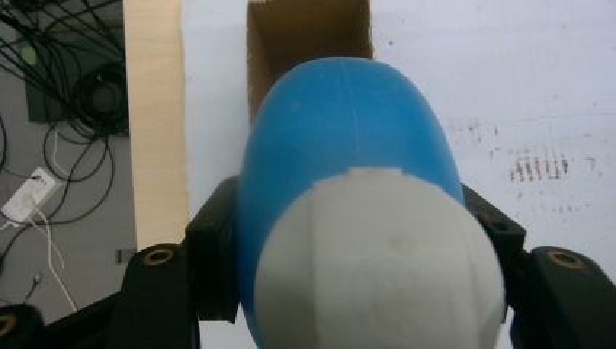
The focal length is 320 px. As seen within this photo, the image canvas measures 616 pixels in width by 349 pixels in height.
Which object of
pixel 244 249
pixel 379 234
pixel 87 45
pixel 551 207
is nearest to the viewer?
pixel 379 234

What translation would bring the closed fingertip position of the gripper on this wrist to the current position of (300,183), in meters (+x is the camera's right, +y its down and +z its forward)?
(-0.011, -0.005, -0.043)

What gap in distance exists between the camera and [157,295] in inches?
2.43

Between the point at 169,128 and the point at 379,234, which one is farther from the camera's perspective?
the point at 169,128

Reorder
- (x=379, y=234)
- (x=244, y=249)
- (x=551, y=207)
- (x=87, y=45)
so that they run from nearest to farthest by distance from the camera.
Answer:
(x=379, y=234)
(x=244, y=249)
(x=551, y=207)
(x=87, y=45)

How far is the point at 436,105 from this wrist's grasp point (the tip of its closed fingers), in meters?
0.34

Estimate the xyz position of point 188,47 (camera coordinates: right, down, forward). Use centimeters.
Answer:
(-16.3, -17.3, 42.6)

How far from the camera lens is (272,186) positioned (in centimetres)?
7.4

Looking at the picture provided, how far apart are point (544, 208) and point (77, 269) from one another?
1.38m

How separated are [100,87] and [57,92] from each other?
16.2 cm

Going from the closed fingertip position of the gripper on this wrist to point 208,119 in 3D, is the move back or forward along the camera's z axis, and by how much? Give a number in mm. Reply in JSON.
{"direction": "forward", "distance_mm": 308}

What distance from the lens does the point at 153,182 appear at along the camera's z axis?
1.438ft

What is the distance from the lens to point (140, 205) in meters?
0.44

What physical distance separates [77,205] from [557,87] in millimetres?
1379

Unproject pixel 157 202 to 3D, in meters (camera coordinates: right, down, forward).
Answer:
(-0.210, 0.039, 0.438)

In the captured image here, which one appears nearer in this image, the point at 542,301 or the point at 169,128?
the point at 542,301

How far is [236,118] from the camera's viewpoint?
41.8 centimetres

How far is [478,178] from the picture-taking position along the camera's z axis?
0.40 meters

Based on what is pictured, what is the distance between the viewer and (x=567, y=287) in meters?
0.06

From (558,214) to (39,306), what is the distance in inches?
61.13

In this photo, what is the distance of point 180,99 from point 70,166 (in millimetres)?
978

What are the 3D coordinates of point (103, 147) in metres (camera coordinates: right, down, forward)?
(-0.730, -0.098, 1.119)

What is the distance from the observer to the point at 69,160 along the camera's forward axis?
1.13 metres

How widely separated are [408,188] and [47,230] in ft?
4.78

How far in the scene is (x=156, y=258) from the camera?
75 millimetres

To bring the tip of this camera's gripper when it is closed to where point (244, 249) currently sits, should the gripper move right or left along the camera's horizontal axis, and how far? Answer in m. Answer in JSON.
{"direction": "left", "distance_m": 0.025}

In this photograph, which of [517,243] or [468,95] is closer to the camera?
[517,243]
